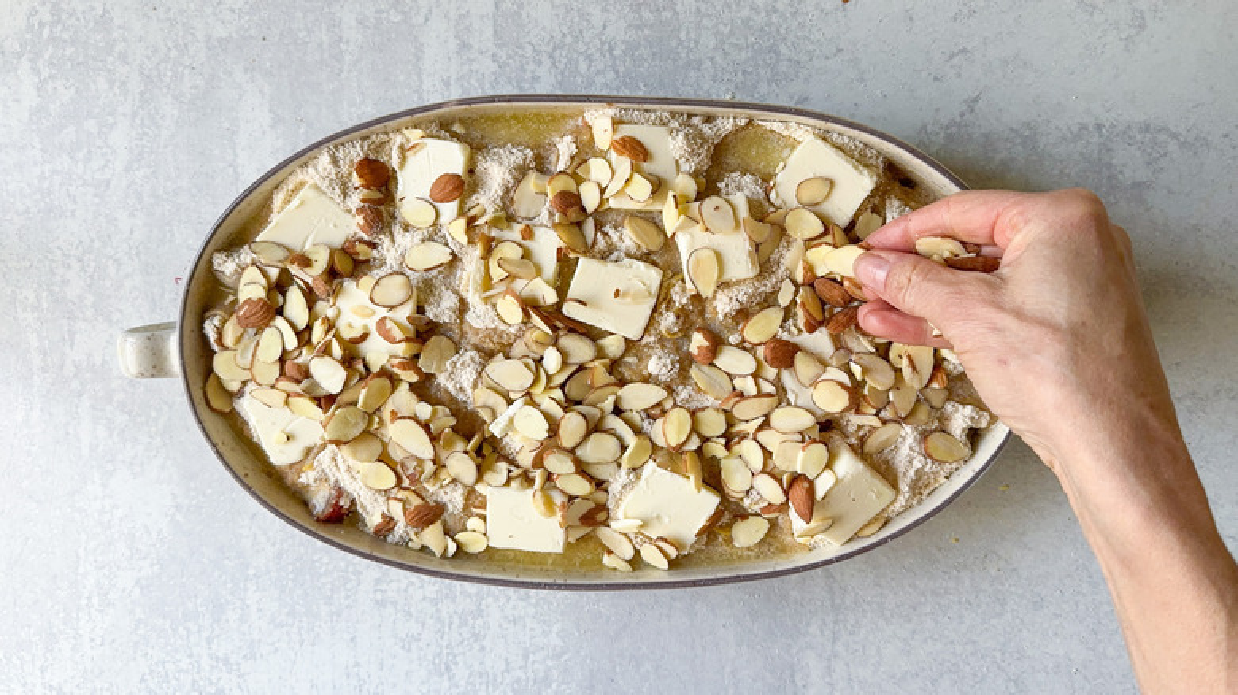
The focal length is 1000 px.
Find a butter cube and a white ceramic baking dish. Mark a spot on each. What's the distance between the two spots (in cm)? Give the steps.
Butter cube: pixel (829, 168), depth: about 40.9 cm
White ceramic baking dish: pixel (280, 502), depth: about 42.9 cm
Gap across the image: about 26.9 cm
Depth gap = 42.9 - 40.9 = 2.0 cm
Straight-line distance = sqrt(gap across the image^2 + depth gap^2) = sqrt(26.9^2 + 2.0^2) = 27.0 cm
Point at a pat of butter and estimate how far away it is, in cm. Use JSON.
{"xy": [667, 506], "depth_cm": 42.2}
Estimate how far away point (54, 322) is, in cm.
49.5
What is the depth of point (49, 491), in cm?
50.1
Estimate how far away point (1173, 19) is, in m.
0.47
